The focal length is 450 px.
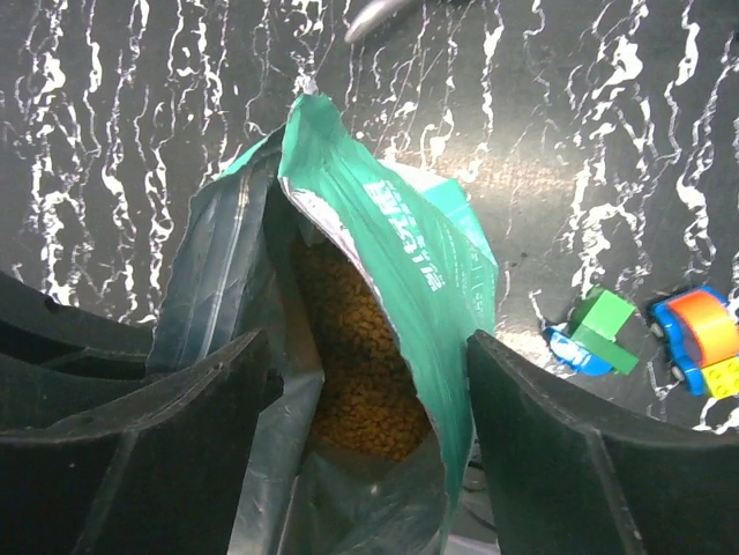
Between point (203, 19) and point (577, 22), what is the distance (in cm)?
37.8

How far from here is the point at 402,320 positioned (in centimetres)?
11.9

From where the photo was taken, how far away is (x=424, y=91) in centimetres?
45.1

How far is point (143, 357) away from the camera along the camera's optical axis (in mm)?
132

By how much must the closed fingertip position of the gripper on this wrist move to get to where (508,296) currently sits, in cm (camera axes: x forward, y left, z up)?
(31.4, -14.3, 0.5)

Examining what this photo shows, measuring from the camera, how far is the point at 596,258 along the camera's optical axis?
1.462 feet

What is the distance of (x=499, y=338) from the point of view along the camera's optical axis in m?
0.470

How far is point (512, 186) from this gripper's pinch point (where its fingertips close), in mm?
352

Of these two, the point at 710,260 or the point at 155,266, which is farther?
the point at 155,266

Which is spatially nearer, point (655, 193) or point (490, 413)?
point (490, 413)

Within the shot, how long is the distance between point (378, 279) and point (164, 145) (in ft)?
1.550

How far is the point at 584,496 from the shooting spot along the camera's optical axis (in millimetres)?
67

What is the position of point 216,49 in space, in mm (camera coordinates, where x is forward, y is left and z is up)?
(478, 164, 248)

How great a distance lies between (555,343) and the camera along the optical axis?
439mm

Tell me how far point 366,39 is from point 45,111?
0.380 meters

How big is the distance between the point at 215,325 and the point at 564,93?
42.4cm

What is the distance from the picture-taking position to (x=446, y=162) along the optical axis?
0.456 m

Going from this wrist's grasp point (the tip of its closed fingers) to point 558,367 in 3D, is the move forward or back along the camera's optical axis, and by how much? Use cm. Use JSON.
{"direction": "forward", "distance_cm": 31.5}

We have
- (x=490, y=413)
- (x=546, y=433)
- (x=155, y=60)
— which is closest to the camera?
(x=546, y=433)

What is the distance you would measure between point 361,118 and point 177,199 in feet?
0.738

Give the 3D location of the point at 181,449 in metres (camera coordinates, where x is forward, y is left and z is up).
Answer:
(0.081, 0.034, -0.030)

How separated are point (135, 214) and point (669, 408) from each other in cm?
61.0

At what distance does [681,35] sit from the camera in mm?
410

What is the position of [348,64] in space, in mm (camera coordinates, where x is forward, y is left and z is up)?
(459, 22, 222)

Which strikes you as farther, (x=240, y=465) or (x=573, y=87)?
(x=573, y=87)

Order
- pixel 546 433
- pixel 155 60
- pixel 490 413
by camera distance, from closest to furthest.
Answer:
pixel 546 433, pixel 490 413, pixel 155 60

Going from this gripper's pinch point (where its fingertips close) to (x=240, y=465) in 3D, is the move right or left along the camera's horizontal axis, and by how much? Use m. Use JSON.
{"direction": "left", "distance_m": 0.032}
